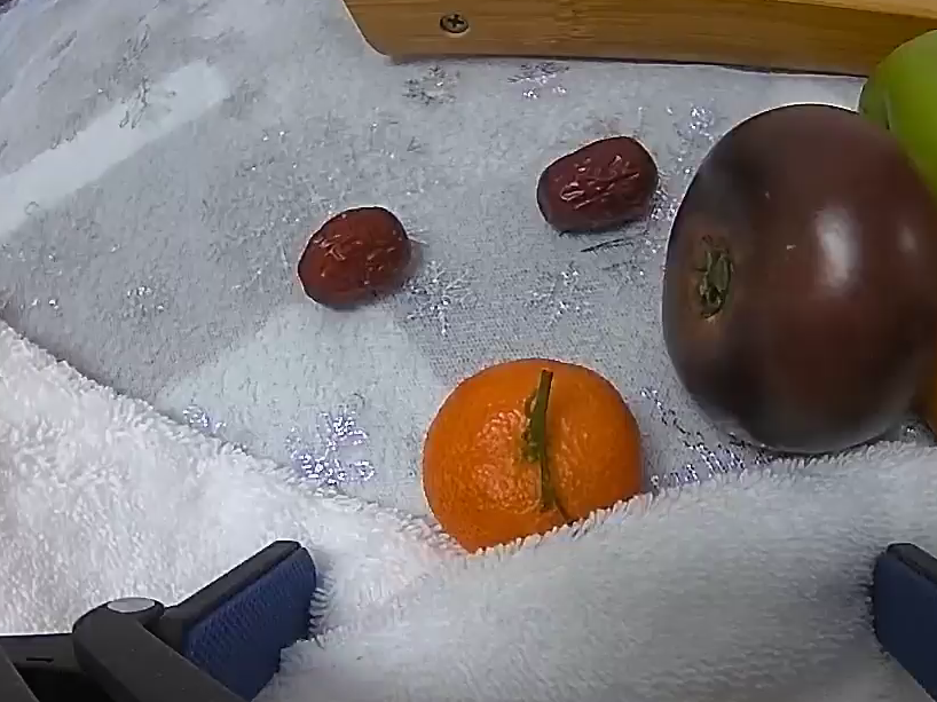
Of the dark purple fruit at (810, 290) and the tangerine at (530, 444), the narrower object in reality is the tangerine.
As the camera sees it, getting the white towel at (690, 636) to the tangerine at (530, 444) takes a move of 1.0 inches left, 1.2 inches up and 0.6 inches forward.
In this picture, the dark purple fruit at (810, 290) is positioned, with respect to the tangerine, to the right.
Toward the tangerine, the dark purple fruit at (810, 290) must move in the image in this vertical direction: down.
